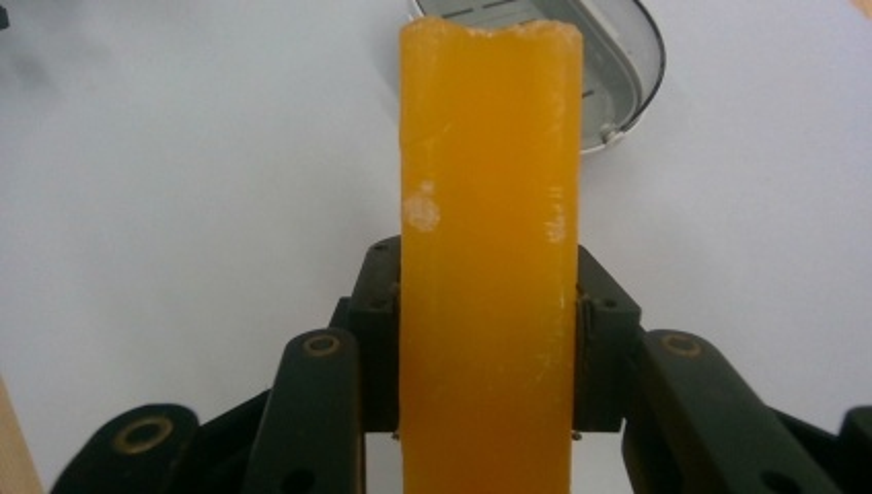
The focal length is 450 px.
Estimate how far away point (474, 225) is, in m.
0.076
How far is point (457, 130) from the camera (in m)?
0.075
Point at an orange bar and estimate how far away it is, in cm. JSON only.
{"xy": [488, 81], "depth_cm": 7.4}
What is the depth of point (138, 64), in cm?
25.3
